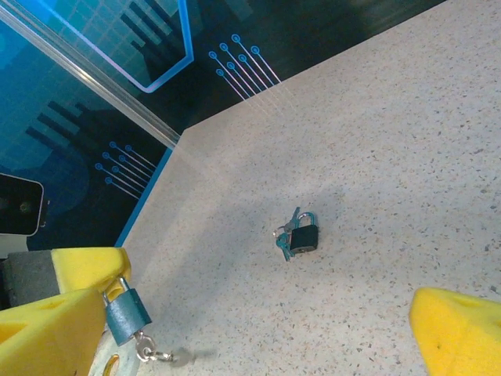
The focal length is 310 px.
[request] If you read the photo like a line of Hebrew text, does the key at pixel (147, 349) come before or after the middle?
[reply] after
[request] If the picture were reflected across its vertical centre line, is the key at pixel (147, 349) then to the left or right of the dark padlock at pixel (304, 236)?
[reply] right
[request] With only the camera's flash as light, would the key at pixel (147, 349) receive more flash light than the dark padlock at pixel (304, 236)?
[reply] yes
[request] Want the small blue-grey padlock at pixel (126, 314) farther from the image centre? Push it from which side, left or right?
[reply] right
